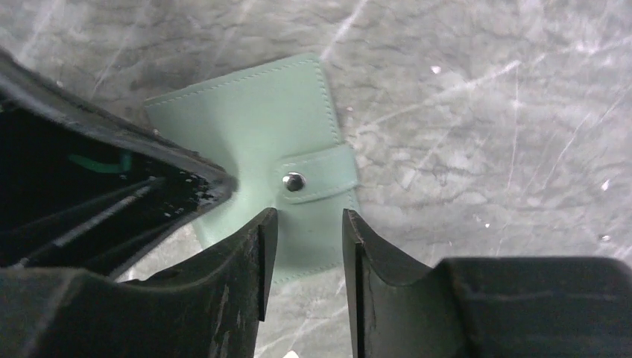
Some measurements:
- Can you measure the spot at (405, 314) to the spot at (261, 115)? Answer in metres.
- 0.116 m
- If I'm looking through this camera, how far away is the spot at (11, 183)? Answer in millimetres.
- 83 mm
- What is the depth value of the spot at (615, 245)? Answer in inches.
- 8.2 in
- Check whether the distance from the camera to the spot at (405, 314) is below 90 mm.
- Yes
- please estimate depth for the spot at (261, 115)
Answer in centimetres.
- 14.7 cm
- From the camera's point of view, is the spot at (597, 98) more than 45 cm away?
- No
